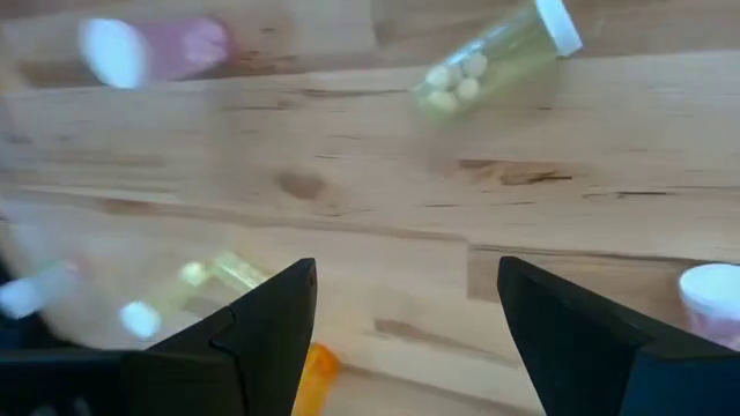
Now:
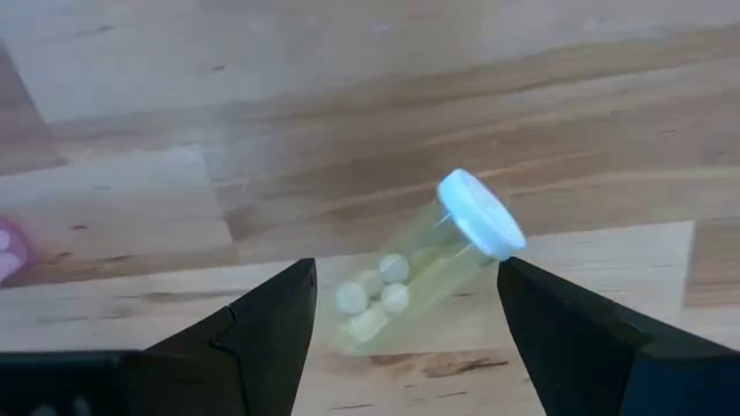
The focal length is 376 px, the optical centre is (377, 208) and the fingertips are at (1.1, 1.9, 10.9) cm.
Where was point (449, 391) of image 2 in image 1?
[519, 199]
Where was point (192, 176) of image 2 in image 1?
out of view
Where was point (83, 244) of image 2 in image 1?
[267, 44]
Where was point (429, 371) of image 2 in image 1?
[505, 179]
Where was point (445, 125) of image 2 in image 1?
out of view
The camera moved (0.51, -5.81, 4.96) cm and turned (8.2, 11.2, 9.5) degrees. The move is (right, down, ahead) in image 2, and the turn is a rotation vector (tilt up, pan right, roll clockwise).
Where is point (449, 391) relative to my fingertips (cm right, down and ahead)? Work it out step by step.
In image 1: (519, 199)
Lens distortion: small
With the camera's turn undone = (519, 199) rotated by (-8.2, -11.2, -9.5) degrees = (441, 236)
Disparity in y = 236 - 391 = -155 px
Pixels from centre = 236 - 208 = 28 px
Depth = (focal length * move down - pixels from centre * move ahead) / disparity = (376 * (-5.81) - 28 * 4.96) / (-155) = (-2184.56 - 138.88) / (-155) = -2323.44 / (-155) = 15.0 cm
Right of the camera = (x - centre x) * depth / focal length = (449 - 377) * 15.0 / 376 = 2.9 cm
Down from the camera = (y - centre y) * depth / focal length = (391 - 208) * 15.0 / 376 = 7.3 cm
From the fingertips = (right, down, depth) - fingertips = (2.9, 7.3, 15.0) - (1.1, 1.9, 10.9) = (1.8, 5.4, 4.1) cm
Between the fingers? no
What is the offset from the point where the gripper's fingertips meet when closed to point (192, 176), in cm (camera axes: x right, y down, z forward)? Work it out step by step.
In image 1: out of view, so can't triangulate
Depth by eye ~ 12.3 cm
Right of the camera = (x - centre x) * depth / focal length = (192 - 377) * 12.3 / 376 = -6.1 cm
Down from the camera = (y - centre y) * depth / focal length = (176 - 208) * 12.3 / 376 = -1.0 cm
From the fingertips = (right, down, depth) - fingertips = (-6.1, -1.0, 12.3) - (1.1, 1.9, 10.9) = (-7.2, -2.9, 1.4) cm
Between the fingers? no
